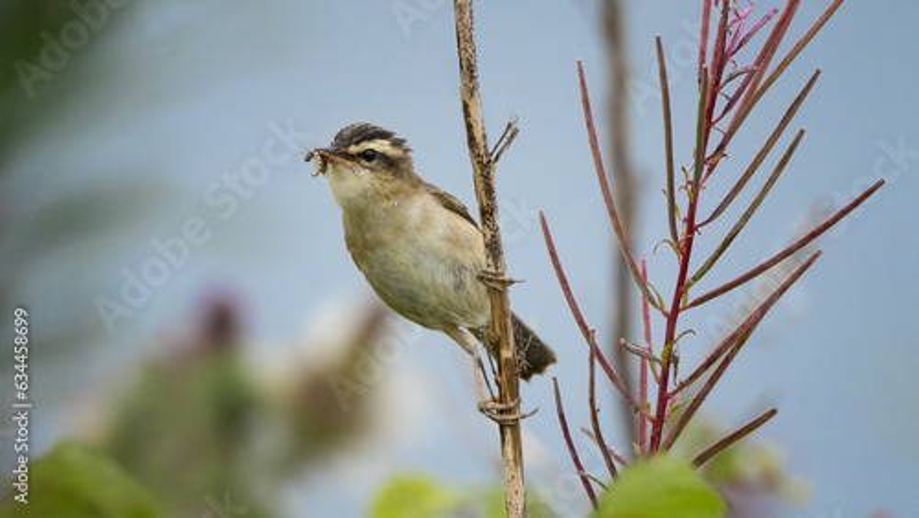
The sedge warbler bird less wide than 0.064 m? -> Yes.
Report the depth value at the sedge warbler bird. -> 0.554 m.
